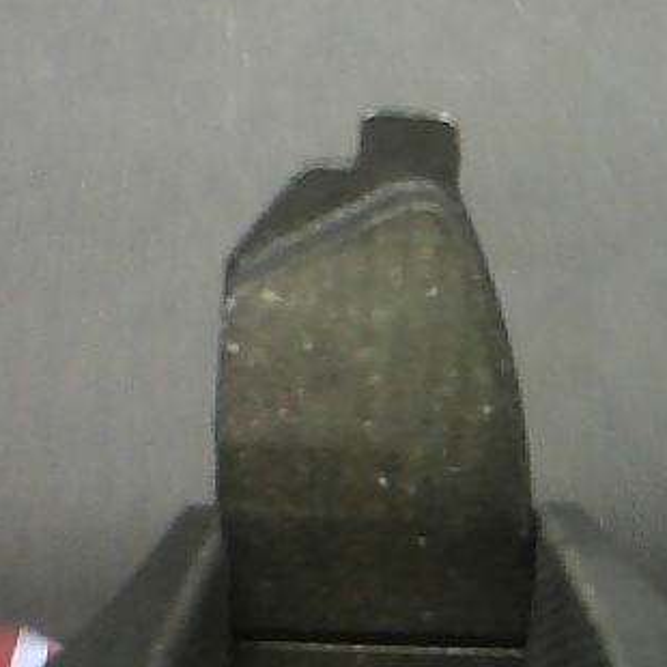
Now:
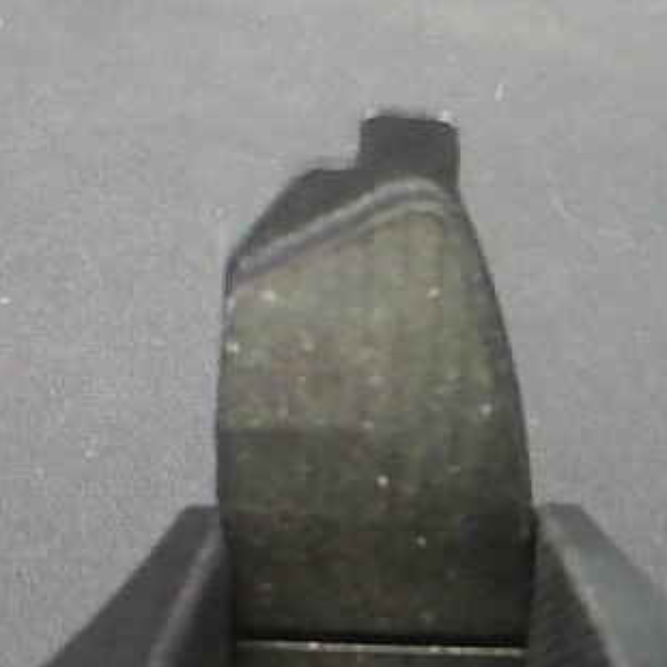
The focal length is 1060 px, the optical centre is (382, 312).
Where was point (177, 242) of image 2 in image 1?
[192, 27]
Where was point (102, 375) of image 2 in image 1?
[132, 121]
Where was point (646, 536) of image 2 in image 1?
[580, 231]
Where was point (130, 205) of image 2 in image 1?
[152, 0]
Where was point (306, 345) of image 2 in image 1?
moved
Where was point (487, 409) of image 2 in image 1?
moved
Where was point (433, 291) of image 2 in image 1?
moved
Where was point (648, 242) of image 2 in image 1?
[592, 26]
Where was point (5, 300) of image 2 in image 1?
[49, 68]
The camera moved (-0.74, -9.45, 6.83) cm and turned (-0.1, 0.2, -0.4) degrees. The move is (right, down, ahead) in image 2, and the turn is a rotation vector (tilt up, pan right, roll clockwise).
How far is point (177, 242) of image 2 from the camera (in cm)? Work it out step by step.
Same point in image 1: (192, 27)
Lens distortion: small
Corrected for the turn = (192, 27) rotated by (0.1, -0.2, 0.4) degrees = (190, 24)
Shift in y = 24 − 242 = -218 px
Pixels from centre = 24 − 312 = -288 px
Depth = (focal length × move down − pixels from centre × move ahead) / shift = (1060 × (-9.45) − (-288) × 6.83) / (-218) = (-10017 − (-1967.04)) / (-218) = -8049.96 / (-218) = 36.9 cm
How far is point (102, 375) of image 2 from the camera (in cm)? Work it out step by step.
Same point in image 1: (132, 121)
Lens distortion: small
Corrected for the turn = (132, 121) rotated by (0.1, -0.2, 0.4) degrees = (129, 117)
Shift in y = 117 − 375 = -258 px
Pixels from centre = 117 − 312 = -195 px
Depth = (focal length × move down − pixels from centre × move ahead) / shift = (1060 × (-9.45) − (-195) × 6.83) / (-258) = (-10017 − (-1331.85)) / (-258) = -8685.15 / (-258) = 33.7 cm
